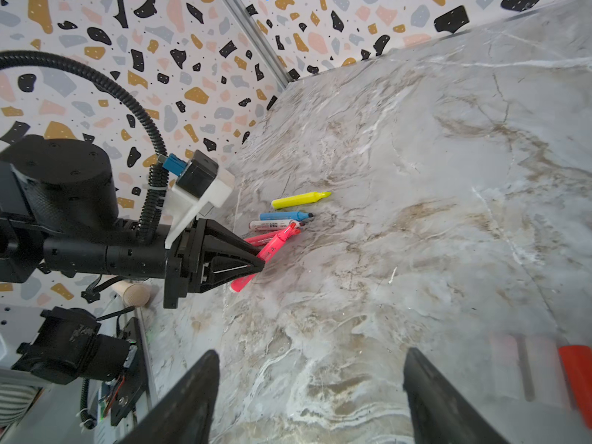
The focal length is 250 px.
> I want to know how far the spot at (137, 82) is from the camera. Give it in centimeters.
65.4 centimeters
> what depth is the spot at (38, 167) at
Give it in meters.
0.197 meters
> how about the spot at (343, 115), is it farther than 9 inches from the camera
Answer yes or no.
yes
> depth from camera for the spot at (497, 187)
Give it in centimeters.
22.9 centimeters
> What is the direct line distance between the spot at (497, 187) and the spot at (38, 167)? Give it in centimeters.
38.8 centimeters
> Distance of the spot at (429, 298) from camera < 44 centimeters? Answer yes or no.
yes
